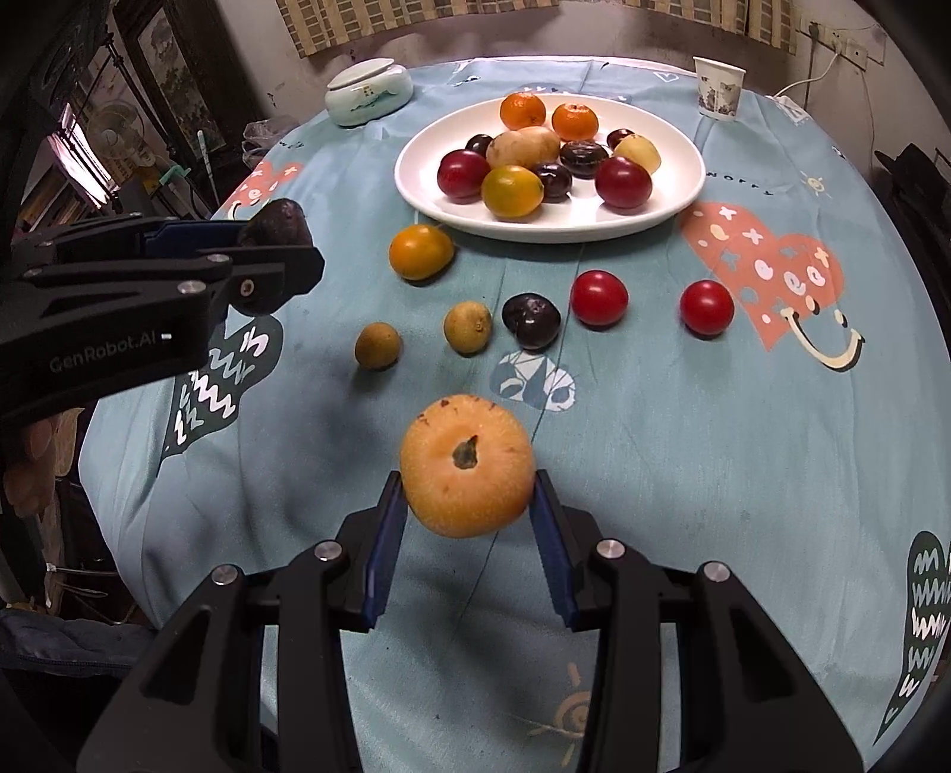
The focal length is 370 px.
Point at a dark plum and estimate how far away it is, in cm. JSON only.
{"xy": [529, 315], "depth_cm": 18.5}
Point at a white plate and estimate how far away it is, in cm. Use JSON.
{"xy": [447, 135], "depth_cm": 29.8}
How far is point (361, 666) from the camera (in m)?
0.13
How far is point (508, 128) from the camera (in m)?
0.31
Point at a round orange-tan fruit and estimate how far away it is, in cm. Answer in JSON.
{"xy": [467, 462], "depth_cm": 10.6}
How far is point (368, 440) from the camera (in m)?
0.19
